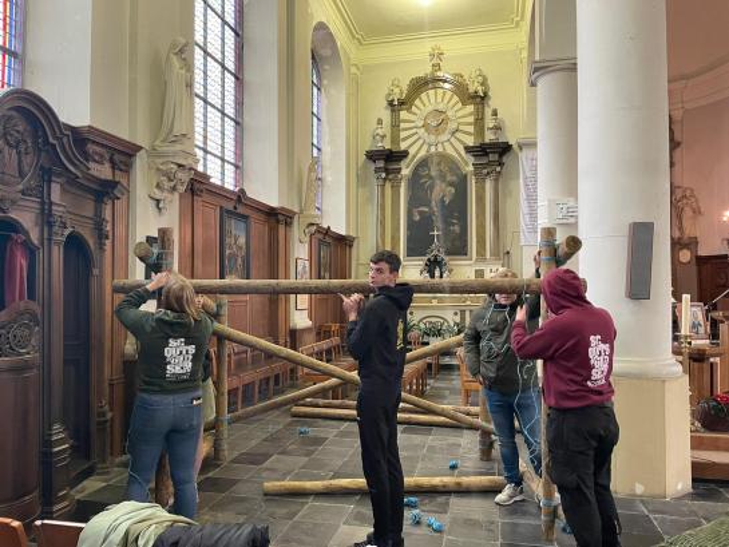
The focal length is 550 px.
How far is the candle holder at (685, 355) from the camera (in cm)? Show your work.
Opposite edges: (689, 334), (686, 373)
True size: about 39.4 cm
Size in pixels = sqrt((689 - 686)^2 + (373 - 334)^2) = 39 px
Distance from the camera = focal length * true size / size in pixels = 550 * 39.4 / 39 = 555.6 cm
